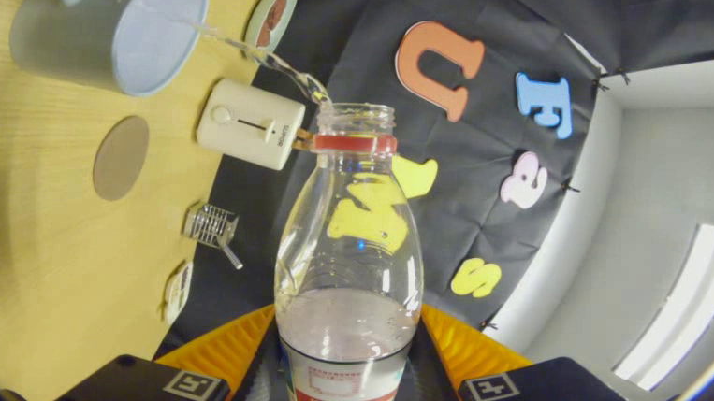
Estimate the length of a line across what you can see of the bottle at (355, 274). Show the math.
Physical size: about 5.5 cm
Endpoints: (275, 274), (422, 274)
Size in pixels = 422 - 275 = 147 px
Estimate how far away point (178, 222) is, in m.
0.539
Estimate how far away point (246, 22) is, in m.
0.431
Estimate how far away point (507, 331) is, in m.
1.424
